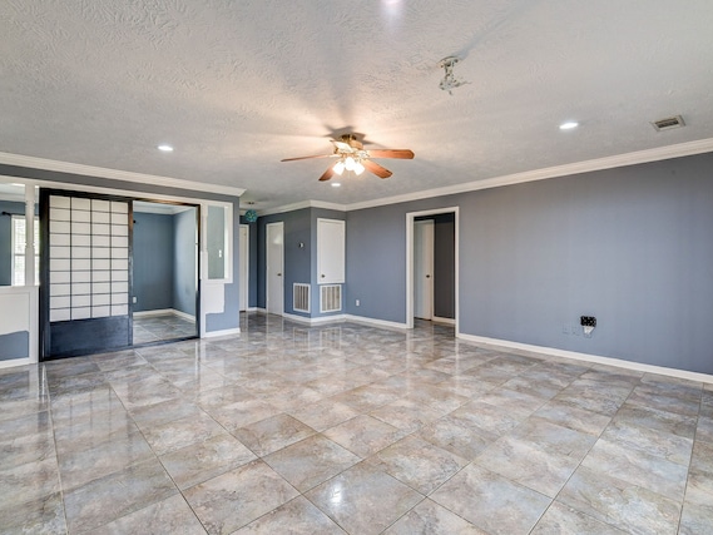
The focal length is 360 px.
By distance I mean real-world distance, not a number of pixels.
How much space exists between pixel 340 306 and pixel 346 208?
217 cm

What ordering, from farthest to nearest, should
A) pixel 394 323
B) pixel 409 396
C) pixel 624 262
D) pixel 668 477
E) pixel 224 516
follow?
pixel 394 323 → pixel 624 262 → pixel 409 396 → pixel 668 477 → pixel 224 516

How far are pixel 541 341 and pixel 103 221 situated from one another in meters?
6.47

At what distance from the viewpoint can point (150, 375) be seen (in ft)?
13.4

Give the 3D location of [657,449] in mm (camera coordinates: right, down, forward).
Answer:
(2097, 1267, 2523)

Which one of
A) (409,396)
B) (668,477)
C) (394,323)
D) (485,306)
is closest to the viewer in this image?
(668,477)

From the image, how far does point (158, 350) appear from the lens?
5206 millimetres

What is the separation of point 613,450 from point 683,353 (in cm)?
243

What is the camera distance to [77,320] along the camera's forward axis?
4.91 meters

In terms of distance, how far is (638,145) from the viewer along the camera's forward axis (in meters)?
3.97

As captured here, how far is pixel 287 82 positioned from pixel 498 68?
1427 millimetres

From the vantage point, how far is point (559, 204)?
16.3 ft

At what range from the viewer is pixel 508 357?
488cm

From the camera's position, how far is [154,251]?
8546mm

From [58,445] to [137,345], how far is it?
3.11 metres

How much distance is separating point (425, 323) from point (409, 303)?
3.06 ft

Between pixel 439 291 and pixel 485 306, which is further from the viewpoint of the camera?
pixel 439 291

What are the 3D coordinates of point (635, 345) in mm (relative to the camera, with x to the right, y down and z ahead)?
(3365, 936, 4358)

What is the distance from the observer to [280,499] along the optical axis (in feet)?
6.43

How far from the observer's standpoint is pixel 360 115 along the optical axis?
312 cm

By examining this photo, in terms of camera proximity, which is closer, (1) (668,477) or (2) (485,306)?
(1) (668,477)

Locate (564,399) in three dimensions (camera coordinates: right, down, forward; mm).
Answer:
(1970, 1247, 3425)

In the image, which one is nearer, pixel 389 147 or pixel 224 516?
pixel 224 516
